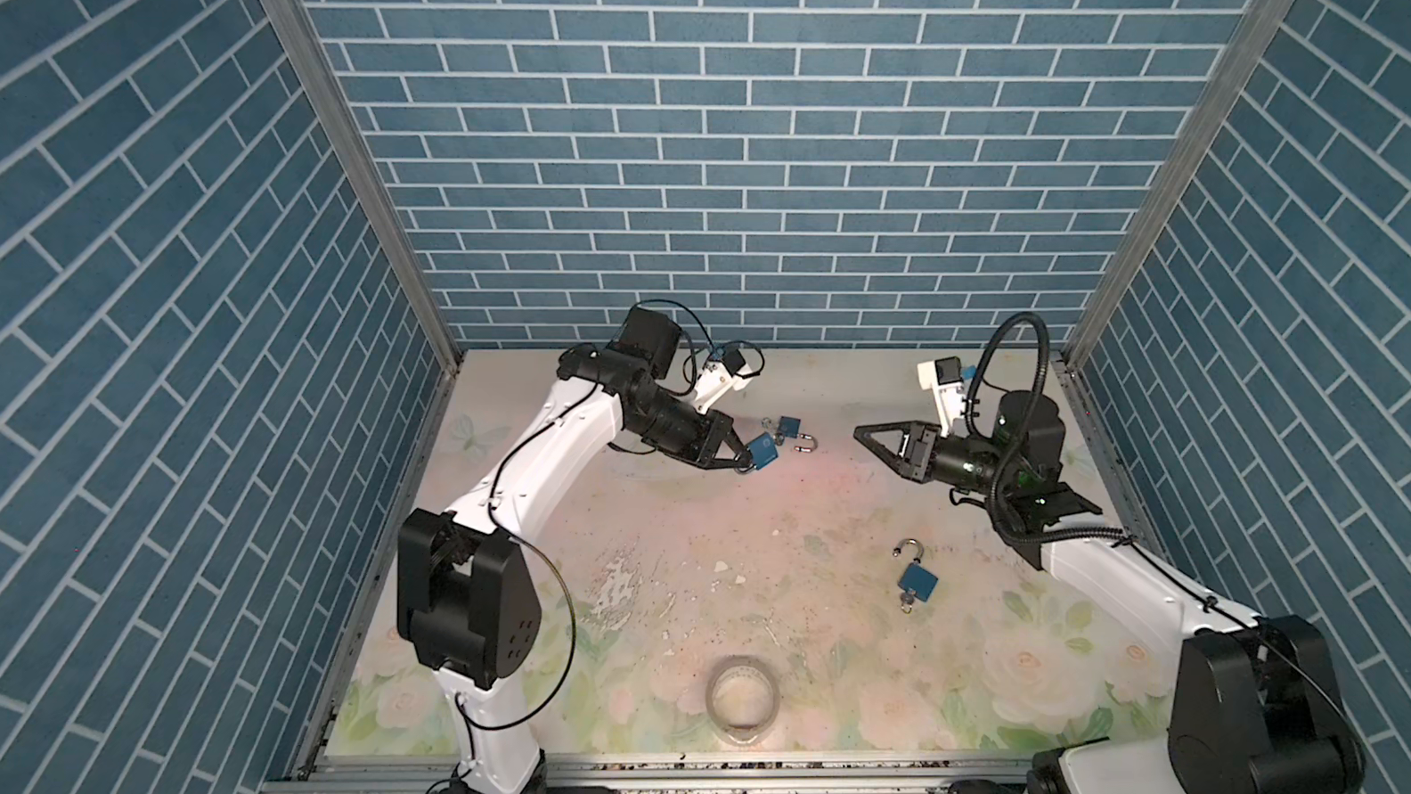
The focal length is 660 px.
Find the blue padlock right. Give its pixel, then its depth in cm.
(916, 581), 94.2 cm
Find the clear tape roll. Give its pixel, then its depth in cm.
(743, 692), 84.8 cm
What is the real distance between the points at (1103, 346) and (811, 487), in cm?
62.6
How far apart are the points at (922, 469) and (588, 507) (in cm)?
54.2
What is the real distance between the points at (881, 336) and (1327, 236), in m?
0.65
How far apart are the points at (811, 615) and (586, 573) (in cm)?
33.1
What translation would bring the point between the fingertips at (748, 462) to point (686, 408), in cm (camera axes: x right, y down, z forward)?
-7.2, -6.6, -7.2
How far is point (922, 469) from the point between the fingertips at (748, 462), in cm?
21.2
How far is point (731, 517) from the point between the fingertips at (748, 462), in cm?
22.4
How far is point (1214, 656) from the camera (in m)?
0.44
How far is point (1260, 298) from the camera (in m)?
0.84
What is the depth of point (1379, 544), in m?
0.68
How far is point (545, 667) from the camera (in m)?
0.87
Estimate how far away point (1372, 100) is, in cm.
68.6
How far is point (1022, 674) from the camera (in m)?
0.87
